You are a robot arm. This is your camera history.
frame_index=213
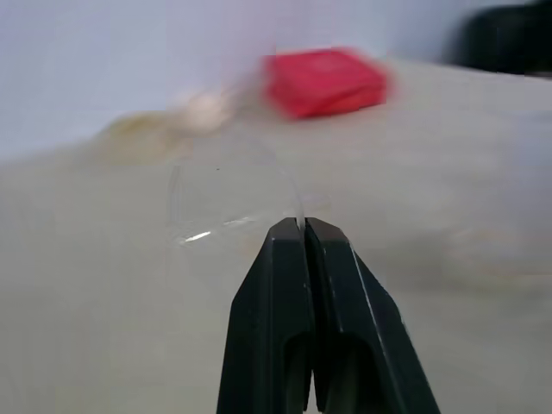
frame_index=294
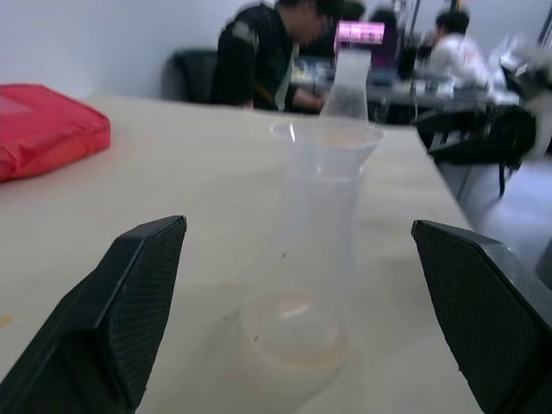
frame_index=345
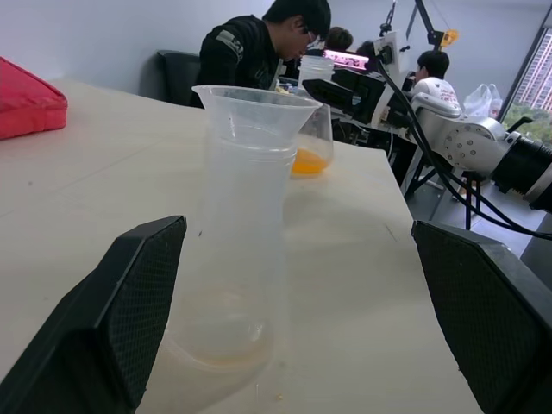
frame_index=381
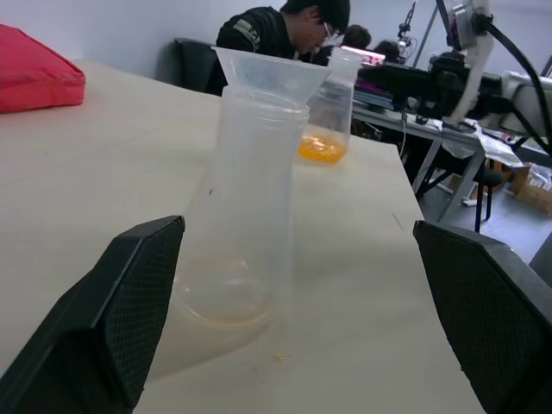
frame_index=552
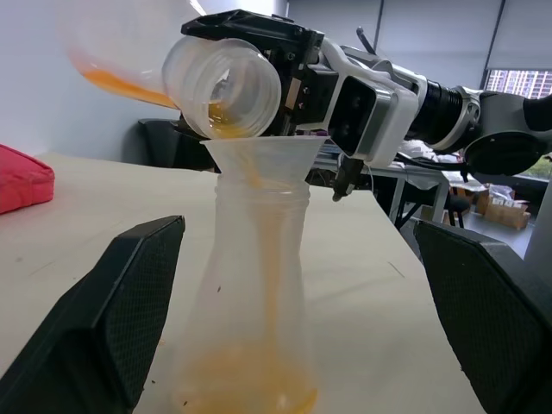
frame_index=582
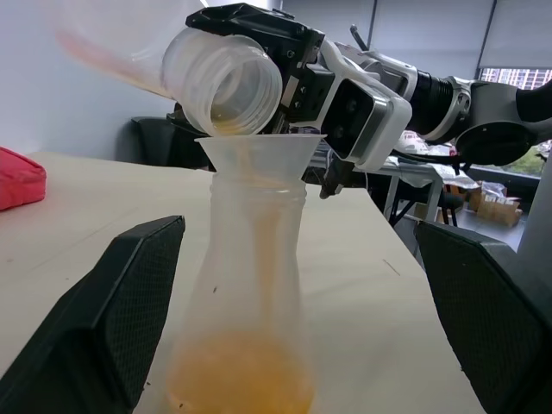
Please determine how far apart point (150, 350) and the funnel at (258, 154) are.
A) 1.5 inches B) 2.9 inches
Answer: B
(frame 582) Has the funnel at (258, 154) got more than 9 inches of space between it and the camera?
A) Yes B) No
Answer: B
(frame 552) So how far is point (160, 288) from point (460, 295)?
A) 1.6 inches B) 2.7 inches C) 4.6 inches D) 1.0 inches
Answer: B
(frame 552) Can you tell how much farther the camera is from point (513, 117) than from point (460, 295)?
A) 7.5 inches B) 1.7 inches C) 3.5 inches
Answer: A
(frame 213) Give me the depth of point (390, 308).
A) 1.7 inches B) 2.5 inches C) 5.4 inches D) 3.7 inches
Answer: B
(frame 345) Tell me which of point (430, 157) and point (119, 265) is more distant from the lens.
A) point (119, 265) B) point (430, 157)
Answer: B
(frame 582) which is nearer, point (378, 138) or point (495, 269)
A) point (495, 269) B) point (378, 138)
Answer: A
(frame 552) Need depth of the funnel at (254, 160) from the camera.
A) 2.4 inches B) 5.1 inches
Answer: B
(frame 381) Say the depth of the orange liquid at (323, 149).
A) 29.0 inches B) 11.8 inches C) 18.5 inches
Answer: C
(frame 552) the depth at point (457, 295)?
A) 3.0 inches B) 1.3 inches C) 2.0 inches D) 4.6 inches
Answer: A
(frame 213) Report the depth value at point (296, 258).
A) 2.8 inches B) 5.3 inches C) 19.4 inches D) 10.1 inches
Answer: A
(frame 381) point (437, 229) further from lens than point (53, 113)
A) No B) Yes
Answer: A
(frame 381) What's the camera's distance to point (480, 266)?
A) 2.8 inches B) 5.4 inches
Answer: A
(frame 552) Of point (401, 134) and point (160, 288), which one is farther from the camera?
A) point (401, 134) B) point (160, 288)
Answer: A
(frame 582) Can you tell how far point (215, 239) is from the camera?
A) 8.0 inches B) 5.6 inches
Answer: B
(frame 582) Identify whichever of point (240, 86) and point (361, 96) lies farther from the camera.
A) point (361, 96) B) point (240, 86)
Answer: A
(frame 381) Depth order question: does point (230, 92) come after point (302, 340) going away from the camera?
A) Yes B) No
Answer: B
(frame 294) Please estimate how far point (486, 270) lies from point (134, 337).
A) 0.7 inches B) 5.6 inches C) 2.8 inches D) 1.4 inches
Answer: C
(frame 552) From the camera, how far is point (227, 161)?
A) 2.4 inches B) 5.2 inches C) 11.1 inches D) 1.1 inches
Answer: B
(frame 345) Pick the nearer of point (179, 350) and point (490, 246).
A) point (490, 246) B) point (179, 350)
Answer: A
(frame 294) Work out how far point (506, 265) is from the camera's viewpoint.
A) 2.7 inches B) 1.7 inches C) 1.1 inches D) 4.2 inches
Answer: A
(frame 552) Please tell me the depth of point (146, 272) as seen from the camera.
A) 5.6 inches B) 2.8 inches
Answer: B
